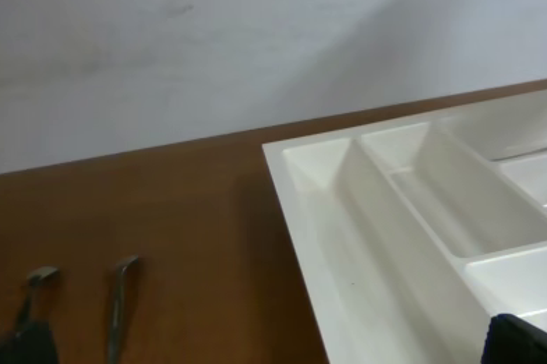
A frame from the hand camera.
**Which horizontal direction in the frame should the gripper slide to line up with the metal spoon @ [43, 272]?
A: left B: right**
A

**Which horizontal way, in image terms, does the white cutlery tray @ [434, 244] need to be moved to align with the gripper?
A: left B: right**
A

**gripper goes 60 centimetres forward, fingertips short of the metal spoon @ [43, 272]?
A: Yes B: No**
B

**Would the fingertips stop short of the white cutlery tray @ [434, 244] with the gripper advancing 26 centimetres?
A: Yes B: No**
B

